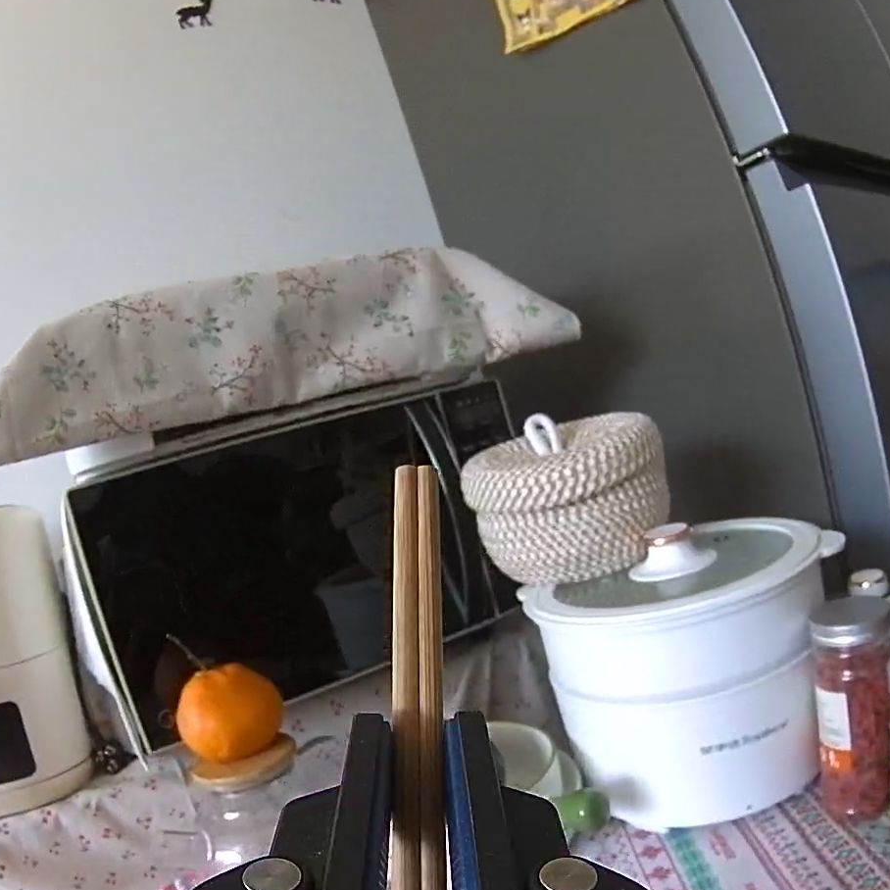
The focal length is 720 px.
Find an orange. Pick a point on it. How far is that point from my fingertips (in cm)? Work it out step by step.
Where the fingertips would meet: at (423, 735), depth ≈ 12.9 cm
Orange: at (226, 711), depth ≈ 50.9 cm
Ahead = object depth - fingertip depth = 50.9 - 12.9 = 38.0 cm
Right of the fingertips ≈ -14.1 cm
Down from the fingertips ≈ 9.2 cm
Distance = √(ahead² + right² + down²) = √(38.0² + (-14.1)² + 9.2²) = 41.6 cm
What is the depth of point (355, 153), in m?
1.052
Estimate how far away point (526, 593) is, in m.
0.585
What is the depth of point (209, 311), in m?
0.611
